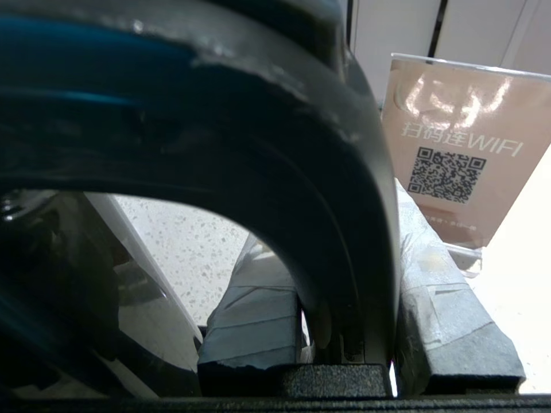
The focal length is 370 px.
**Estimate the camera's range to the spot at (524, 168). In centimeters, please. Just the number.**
21.1

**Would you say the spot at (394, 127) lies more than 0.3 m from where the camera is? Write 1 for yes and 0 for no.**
0

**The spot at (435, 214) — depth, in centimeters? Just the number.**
25.9

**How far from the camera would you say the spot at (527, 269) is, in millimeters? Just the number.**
274

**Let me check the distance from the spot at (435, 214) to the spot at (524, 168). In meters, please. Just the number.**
0.066

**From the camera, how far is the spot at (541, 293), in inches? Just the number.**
10.2

